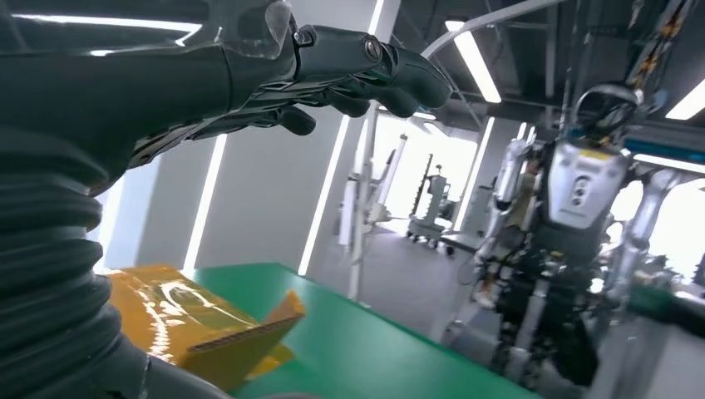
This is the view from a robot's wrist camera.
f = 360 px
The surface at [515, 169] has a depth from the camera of 178.4 cm.
